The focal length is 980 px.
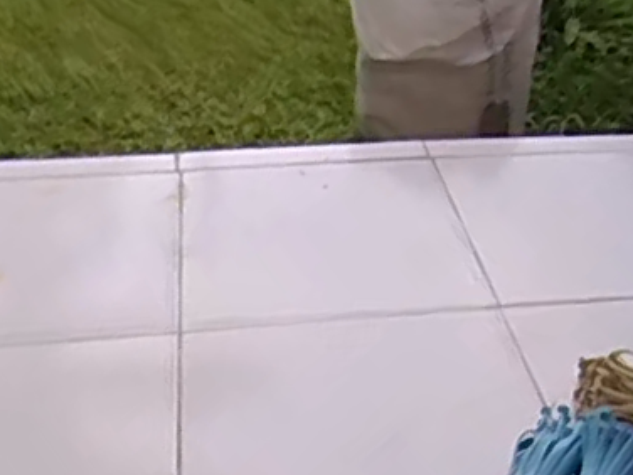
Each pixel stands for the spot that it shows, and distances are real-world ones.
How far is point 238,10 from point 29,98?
0.636 m

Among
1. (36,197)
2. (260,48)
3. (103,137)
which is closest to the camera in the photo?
(36,197)

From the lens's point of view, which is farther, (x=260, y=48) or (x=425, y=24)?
(x=260, y=48)

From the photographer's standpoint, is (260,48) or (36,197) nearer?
(36,197)

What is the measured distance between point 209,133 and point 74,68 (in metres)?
0.415

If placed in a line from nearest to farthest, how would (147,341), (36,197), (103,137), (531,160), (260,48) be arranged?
(147,341) → (36,197) → (531,160) → (103,137) → (260,48)

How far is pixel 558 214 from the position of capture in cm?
164.8

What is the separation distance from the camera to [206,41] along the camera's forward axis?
2391 millimetres

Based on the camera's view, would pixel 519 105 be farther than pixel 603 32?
No

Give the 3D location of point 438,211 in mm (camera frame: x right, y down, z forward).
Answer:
(177, -38, 1399)

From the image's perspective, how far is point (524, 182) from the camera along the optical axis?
1639 millimetres

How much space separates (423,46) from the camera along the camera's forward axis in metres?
1.664

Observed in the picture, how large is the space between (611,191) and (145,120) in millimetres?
1029

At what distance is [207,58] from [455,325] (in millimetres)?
1322

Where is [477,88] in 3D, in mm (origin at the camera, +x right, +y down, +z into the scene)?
(272, -252, 1624)

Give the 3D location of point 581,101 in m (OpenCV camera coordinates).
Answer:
(0.560, -0.286, 2.018)

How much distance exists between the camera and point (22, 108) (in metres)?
2.105

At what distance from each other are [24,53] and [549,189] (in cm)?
127.6

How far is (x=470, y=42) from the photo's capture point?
1.696 metres

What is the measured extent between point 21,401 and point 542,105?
126.7cm

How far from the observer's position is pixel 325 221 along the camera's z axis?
1403 mm

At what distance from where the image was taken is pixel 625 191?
5.009ft

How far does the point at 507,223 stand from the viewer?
1728 millimetres
